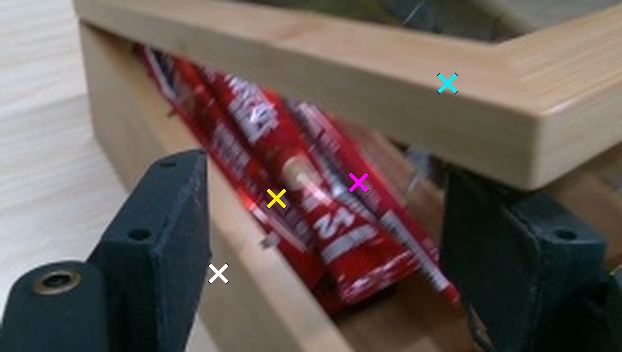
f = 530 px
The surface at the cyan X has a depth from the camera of 0.080 meters.
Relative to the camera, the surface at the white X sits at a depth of 0.189 meters.
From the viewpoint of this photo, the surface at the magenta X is 0.206 meters away.
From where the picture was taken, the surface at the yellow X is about 0.193 meters away.
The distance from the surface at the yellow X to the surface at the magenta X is 0.034 meters.
